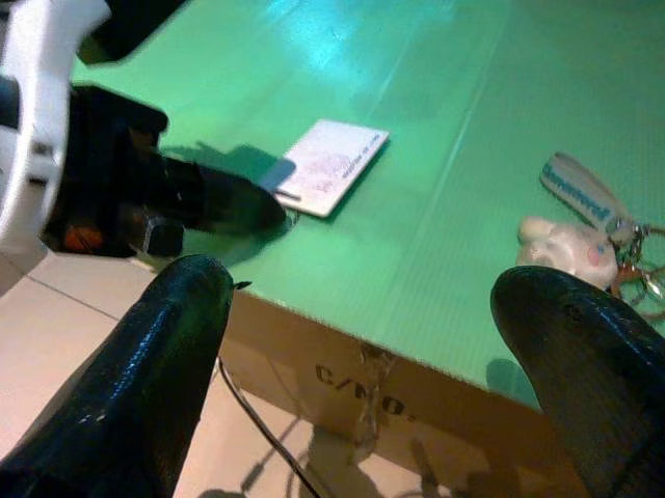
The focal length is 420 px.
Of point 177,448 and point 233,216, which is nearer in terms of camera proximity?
point 177,448

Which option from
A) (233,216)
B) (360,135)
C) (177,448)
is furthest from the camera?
(360,135)

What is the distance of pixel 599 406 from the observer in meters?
0.07

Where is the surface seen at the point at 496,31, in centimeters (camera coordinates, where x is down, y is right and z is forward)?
(-16.3, 12.2, 31.9)

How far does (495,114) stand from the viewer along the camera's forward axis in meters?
0.25

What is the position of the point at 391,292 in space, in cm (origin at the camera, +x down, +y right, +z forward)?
(2.0, 2.6, 19.0)

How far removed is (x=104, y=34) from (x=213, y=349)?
0.11 metres

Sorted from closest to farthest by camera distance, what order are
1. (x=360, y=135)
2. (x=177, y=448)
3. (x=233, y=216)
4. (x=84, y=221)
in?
(x=177, y=448)
(x=84, y=221)
(x=233, y=216)
(x=360, y=135)

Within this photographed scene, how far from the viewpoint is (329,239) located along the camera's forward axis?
0.688 ft

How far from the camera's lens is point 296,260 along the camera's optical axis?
0.20 meters

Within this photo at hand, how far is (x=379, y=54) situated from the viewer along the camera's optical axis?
0.31m

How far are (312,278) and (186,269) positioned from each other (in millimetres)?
115

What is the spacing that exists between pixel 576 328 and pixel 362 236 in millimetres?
140

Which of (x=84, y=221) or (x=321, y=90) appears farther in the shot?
(x=321, y=90)

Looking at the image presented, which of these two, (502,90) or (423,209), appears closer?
(423,209)

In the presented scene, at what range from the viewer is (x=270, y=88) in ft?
0.93

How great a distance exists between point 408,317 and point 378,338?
0.64 inches

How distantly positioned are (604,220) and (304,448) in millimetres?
586

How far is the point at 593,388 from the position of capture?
0.231ft

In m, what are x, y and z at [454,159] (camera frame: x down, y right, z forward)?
(-0.048, 0.066, 0.233)

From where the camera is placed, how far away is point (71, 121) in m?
0.13

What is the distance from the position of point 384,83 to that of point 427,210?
11.4 cm

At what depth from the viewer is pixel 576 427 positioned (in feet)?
0.25
